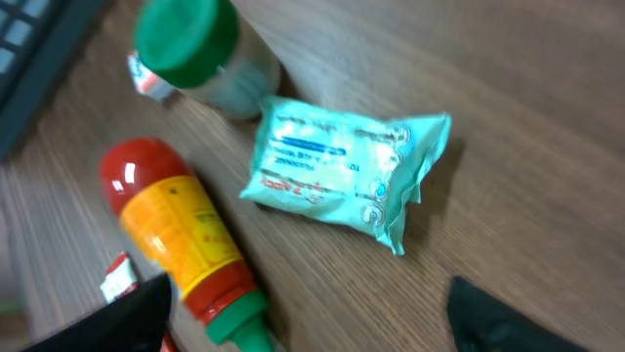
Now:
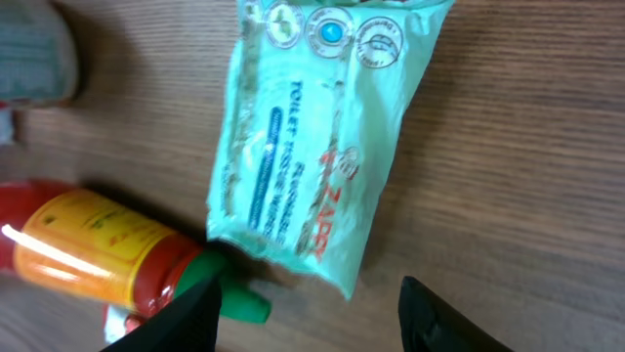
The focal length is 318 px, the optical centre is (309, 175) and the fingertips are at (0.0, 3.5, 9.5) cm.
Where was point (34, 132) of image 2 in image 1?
[184, 109]
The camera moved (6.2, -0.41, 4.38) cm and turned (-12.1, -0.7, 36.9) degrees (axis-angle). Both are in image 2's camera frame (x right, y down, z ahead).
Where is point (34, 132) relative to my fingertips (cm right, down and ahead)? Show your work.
Match in image 1: (184, 109)
Lens distortion: small
With the camera's turn undone = (184, 109) rotated by (12.1, 0.7, -36.9) degrees = (147, 133)
Disparity in x = 147 - 34 = 113 px
Pixels from centre = 147 - 309 = -162 px
Depth = (focal length * move right - pixels from centre * move ahead) / disparity = (318 * 6.2 - (-162) * 4.38) / 113 = (1971.6 - (-709.56)) / 113 = 2681.16 / 113 = 23.7 cm
Right of the camera ≈ -20.8 cm
Down from the camera ≈ -3.2 cm
From the fingertips = (right, down, depth) - fingertips = (-20.8, -3.2, 23.7) - (0.0, 3.5, 9.5) = (-20.8, -6.7, 14.2) cm
Between the fingers? no
